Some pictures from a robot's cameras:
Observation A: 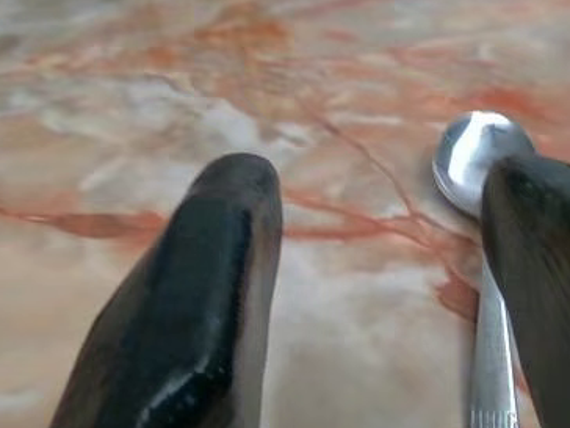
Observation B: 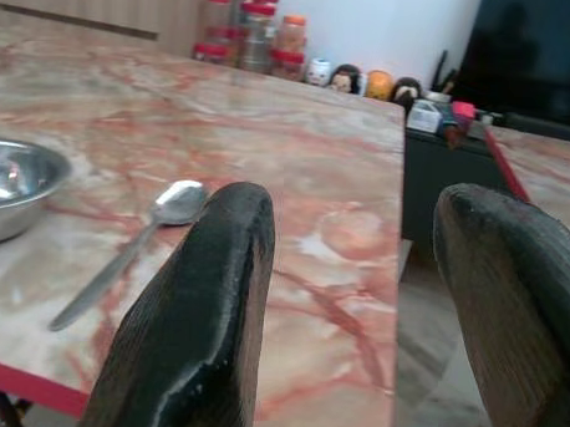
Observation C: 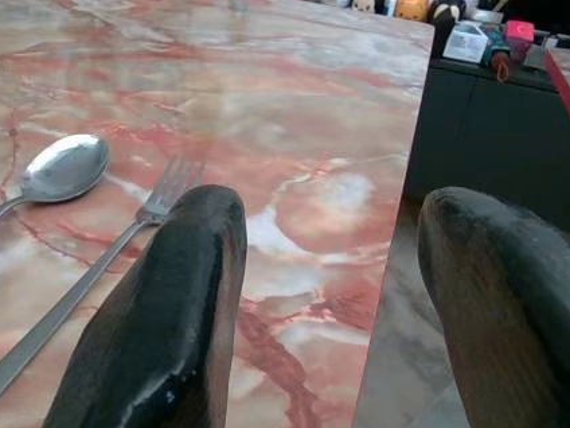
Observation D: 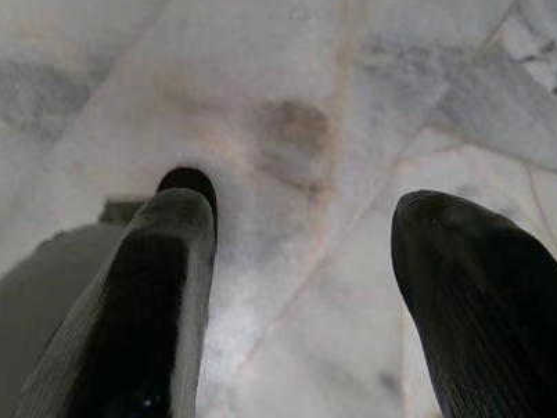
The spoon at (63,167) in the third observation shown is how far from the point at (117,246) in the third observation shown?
63 mm
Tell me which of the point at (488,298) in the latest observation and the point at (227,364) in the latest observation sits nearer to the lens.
The point at (488,298) in the latest observation
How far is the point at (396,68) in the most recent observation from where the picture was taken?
643 mm
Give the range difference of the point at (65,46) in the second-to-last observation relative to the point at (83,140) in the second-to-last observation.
212 mm
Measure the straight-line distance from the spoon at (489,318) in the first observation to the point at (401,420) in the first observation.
44 mm
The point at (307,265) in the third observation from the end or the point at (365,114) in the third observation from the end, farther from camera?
The point at (365,114) in the third observation from the end
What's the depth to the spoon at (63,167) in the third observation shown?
278 mm
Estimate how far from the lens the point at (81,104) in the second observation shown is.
625 mm
